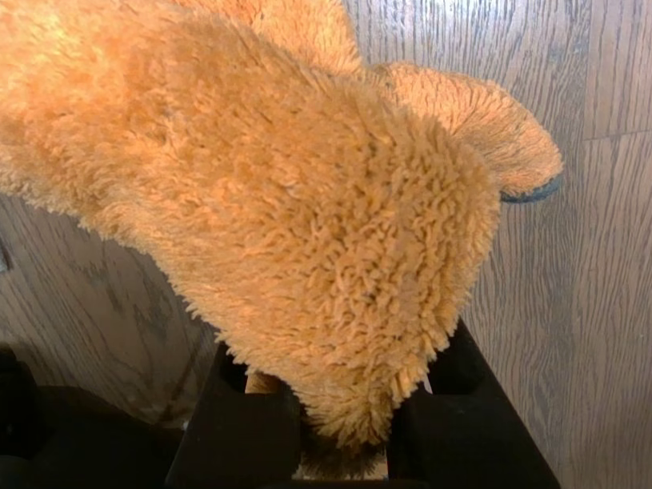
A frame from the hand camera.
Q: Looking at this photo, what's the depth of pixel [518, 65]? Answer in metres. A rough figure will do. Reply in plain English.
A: Estimated at 0.43 meters.
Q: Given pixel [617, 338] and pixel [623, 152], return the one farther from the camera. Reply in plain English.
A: My answer is pixel [617, 338].
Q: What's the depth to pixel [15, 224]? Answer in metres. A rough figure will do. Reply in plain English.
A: 0.45 meters, roughly.
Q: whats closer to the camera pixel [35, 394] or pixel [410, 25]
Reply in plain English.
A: The closer one is pixel [410, 25].
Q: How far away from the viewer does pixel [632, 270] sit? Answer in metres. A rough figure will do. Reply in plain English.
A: Approximately 0.52 meters.
